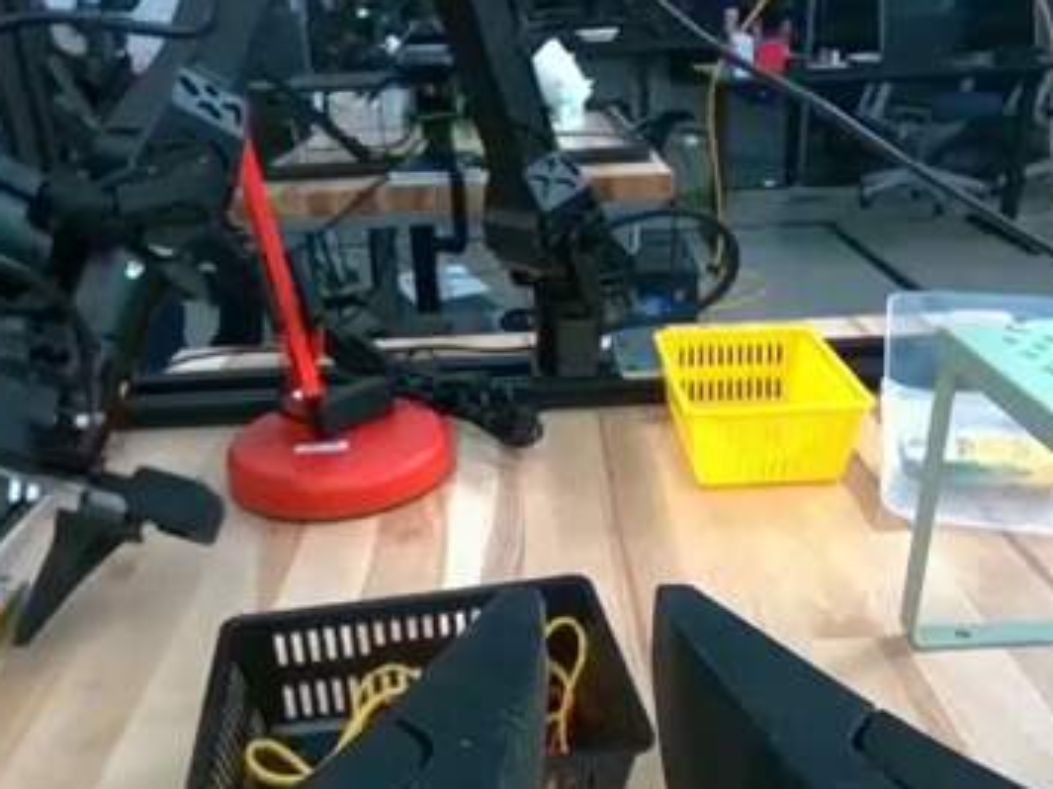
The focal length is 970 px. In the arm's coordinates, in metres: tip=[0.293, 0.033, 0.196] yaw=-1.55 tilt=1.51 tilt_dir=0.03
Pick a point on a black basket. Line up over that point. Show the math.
Black basket: pixel (295, 651)
Going straight down, the gripper lands: below the image
Error right in the image ≈ -0.121 m
Error up in the image ≈ 0.247 m
Image right, in the arm's axes = (cos(yaw), sin(yaw)) = (cos(-1.55), sin(-1.55)) = (0.021, -1.000)
Image up, in the arm's axes = (-sin(yaw), cos(yaw)) = (1.000, 0.021)
Move = error right × image right + error up × image up = -0.121 × (0.021, -1.000) + 0.247 × (1.000, 0.021) = (0.244, 0.126) m
Goal = tip + move = (0.293, 0.033) + (0.244, 0.126) = (0.537, 0.159) m
Length of the move = √(0.244² + 0.126²) = 0.275 m
Lined up to begin with (within 0.02 m)? 0.275 ≥ 0.02, so no
